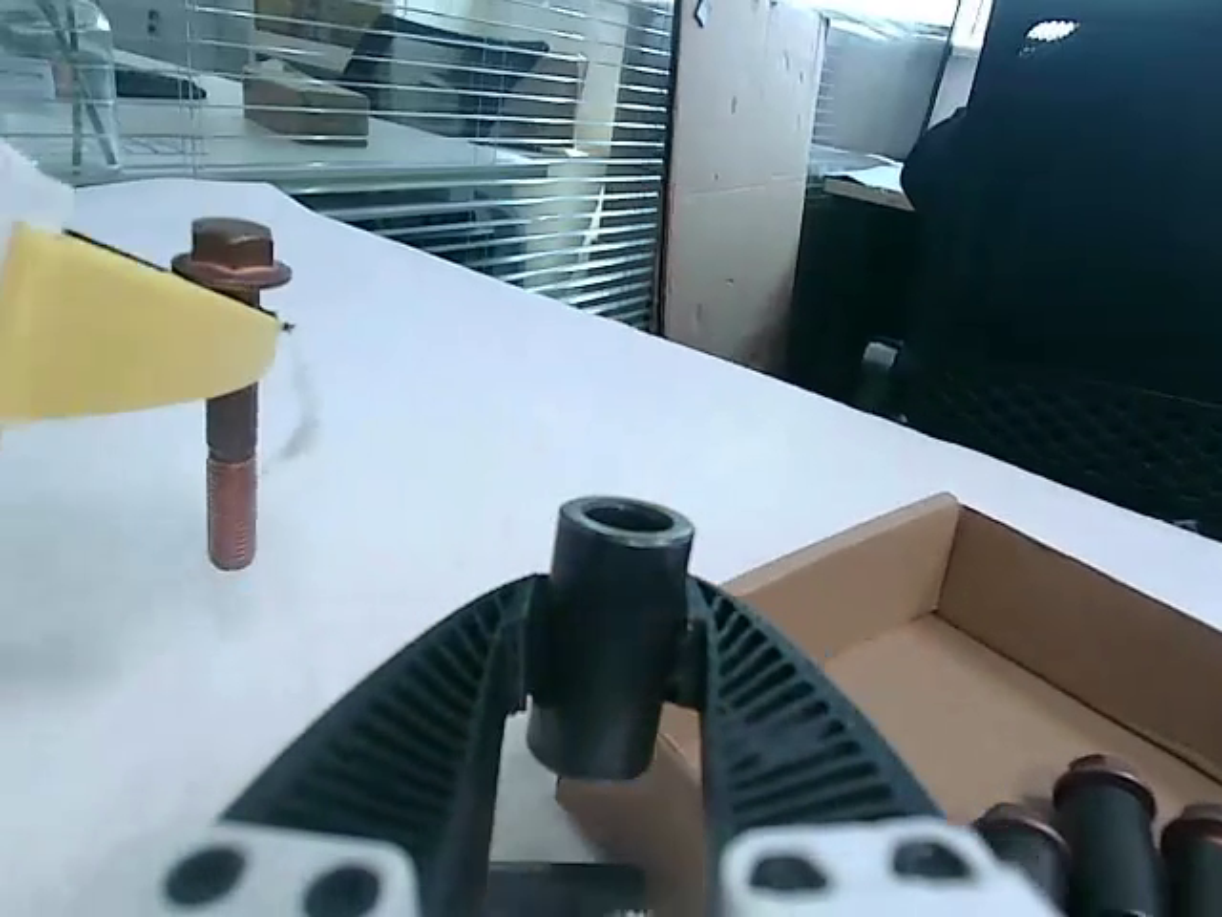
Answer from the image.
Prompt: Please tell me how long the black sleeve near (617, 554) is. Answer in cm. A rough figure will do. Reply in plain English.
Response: At full length, the black sleeve near (617, 554) measures close to 4 cm.

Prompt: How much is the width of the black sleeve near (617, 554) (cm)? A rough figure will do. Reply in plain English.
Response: For the black sleeve near (617, 554), the width is 2 cm.

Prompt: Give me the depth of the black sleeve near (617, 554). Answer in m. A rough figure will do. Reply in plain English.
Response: The camera sees the black sleeve near (617, 554) at a depth of 0.12 m.

